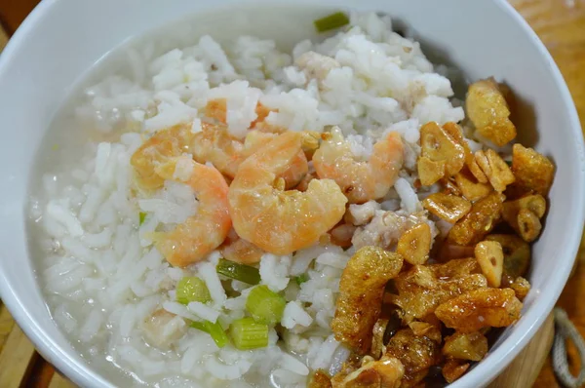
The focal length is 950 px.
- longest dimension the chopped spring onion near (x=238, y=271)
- Looks like 1.1 cm.
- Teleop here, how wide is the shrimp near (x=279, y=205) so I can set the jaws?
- 2.9 cm wide.
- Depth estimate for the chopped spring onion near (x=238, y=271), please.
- I'd estimate 23.6 cm.
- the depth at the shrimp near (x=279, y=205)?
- The camera is 23.0 cm from the shrimp near (x=279, y=205).
